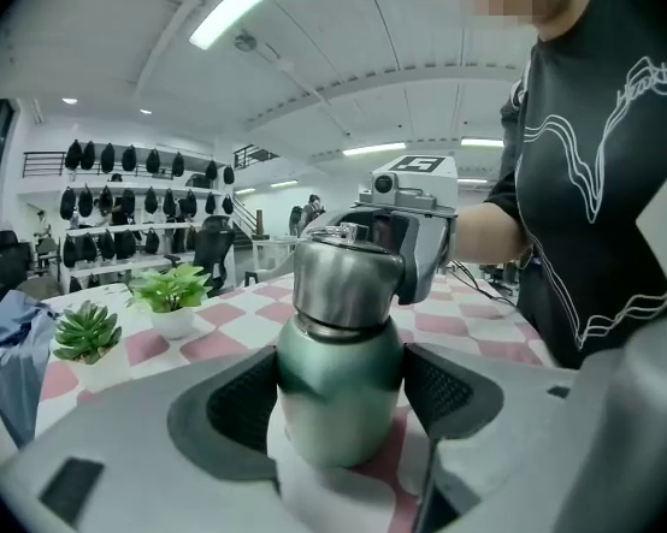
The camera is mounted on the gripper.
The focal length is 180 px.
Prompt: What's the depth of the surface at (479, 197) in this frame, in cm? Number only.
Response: 448.9

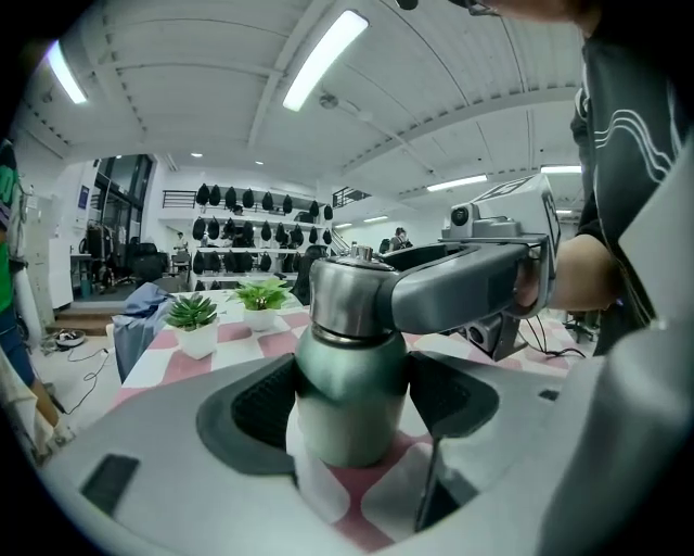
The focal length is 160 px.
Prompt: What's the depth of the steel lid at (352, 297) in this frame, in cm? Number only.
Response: 7.5

